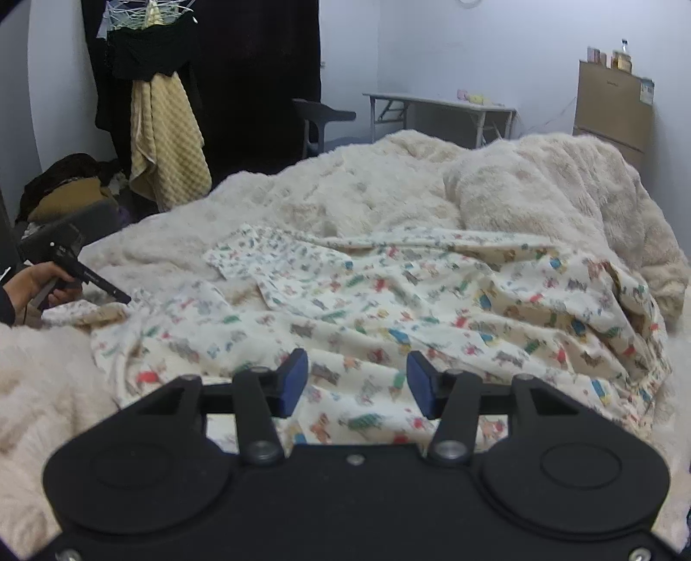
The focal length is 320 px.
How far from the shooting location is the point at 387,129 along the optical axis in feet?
7.27

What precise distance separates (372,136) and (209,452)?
2.41 m

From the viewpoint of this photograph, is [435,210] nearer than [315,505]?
No

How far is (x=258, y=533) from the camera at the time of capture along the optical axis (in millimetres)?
36

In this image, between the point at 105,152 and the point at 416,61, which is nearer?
the point at 105,152

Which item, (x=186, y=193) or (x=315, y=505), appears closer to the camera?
(x=315, y=505)

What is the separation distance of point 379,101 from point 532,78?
1.14 meters

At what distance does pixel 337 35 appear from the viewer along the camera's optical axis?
190.2 centimetres

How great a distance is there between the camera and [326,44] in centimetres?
189.1

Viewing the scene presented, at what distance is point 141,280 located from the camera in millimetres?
523

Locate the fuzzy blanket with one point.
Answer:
[346, 185]

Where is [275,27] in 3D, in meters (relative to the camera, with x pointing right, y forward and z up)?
(-0.547, 1.548, 1.718)

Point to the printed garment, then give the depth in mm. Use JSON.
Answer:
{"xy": [389, 302], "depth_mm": 301}

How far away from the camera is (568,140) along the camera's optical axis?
17.76 inches

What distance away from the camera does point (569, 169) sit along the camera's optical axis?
1.344 ft

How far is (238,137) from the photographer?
170.1cm

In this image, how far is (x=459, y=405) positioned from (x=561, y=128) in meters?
1.99

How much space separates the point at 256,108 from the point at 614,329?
6.798 ft

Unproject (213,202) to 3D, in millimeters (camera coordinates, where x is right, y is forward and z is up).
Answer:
(-408, 814, 239)
